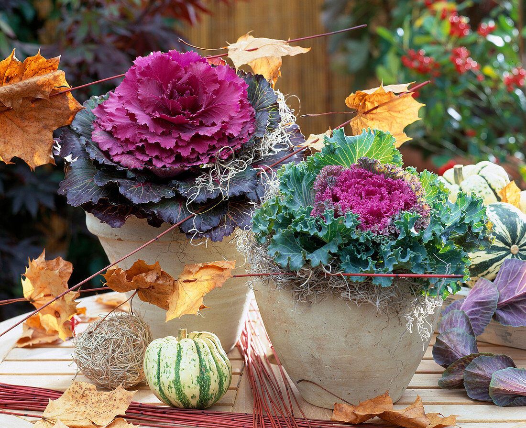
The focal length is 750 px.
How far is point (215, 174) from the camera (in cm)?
85.2
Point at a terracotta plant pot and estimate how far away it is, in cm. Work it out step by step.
Position in the image: (341, 346)
Edges: (264, 323), (415, 370)
Span in pixels = √((415 − 264)² + (370 − 323)²) = 158 px
Physical span ≈ 16.6 cm
Distance from the camera = focal length × physical span / span in pixels = 750 × 16.6 / 158 = 78.8 cm
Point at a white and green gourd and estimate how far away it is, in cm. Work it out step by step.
Position in the image: (188, 369)
Edges: (144, 362), (231, 377)
Span in pixels = √((231 − 144)² + (377 − 362)²) = 88 px
Physical span ≈ 9.4 cm
Distance from the camera = focal length × physical span / span in pixels = 750 × 9.4 / 88 = 80.1 cm
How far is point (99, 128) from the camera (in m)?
0.870
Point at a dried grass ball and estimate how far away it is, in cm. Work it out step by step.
Position in the image: (113, 350)
Edges: (88, 377), (142, 320)
Span in pixels = √((142 − 88)² + (377 − 320)²) = 79 px
Physical span ≈ 9.0 cm
Distance from the camera = focal length × physical span / span in pixels = 750 × 9.0 / 79 = 85.4 cm
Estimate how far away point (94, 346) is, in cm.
84.4
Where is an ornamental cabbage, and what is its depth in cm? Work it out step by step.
Position in the image: (369, 215)
Edges: (267, 198), (489, 240)
Span in pixels = √((489 − 267)² + (240 − 198)²) = 226 px
Physical span ≈ 23.2 cm
Distance from the camera = focal length × physical span / span in pixels = 750 × 23.2 / 226 = 77.0 cm
